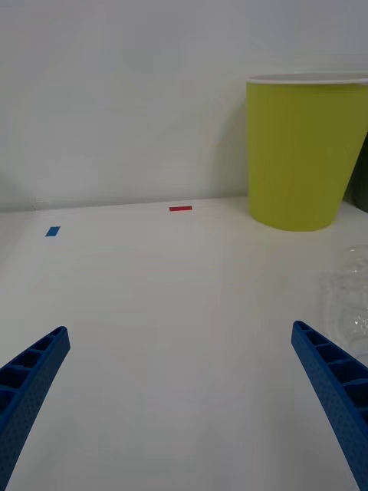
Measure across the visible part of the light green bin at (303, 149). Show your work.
True size ≈ 27.9 cm
Edge pixels: (307, 74), (307, 231)
Size in the image = 231 - 74 = 157 px
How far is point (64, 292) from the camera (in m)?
0.399
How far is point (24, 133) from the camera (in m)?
0.566
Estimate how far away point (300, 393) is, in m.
0.267
